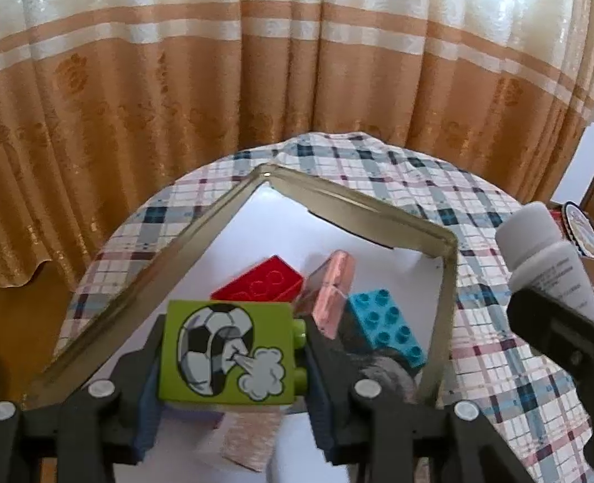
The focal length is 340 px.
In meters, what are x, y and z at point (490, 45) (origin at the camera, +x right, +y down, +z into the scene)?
(0.438, -0.404, 0.555)

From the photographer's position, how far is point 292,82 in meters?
0.551

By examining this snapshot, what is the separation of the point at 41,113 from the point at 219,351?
70.4 centimetres

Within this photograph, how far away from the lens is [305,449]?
157 mm

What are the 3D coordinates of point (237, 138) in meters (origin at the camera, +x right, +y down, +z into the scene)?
(-0.107, -0.191, 0.606)

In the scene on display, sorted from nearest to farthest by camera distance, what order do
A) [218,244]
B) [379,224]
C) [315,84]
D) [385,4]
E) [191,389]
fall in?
[191,389] < [218,244] < [379,224] < [385,4] < [315,84]

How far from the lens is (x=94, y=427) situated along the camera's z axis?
0.185 feet

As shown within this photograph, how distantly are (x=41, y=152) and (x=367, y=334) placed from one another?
729mm

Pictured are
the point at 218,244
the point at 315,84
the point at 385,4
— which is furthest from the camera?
the point at 315,84

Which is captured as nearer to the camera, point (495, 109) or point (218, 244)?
point (218, 244)

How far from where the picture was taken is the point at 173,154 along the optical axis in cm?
61.4

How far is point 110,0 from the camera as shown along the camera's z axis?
0.430 metres

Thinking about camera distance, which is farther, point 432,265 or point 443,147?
point 443,147

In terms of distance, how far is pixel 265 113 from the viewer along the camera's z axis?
23.18 inches

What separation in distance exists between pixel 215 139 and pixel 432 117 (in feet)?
1.440

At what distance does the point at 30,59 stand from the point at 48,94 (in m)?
0.085

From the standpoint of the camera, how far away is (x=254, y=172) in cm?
30.7

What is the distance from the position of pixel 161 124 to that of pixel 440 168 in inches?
18.23

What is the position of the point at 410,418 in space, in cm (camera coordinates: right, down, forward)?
(2.9, 4.1, 7.0)

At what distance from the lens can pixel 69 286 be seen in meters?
0.796

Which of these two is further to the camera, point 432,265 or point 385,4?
point 385,4

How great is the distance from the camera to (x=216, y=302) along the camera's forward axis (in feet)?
0.325

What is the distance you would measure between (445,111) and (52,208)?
94.4 cm
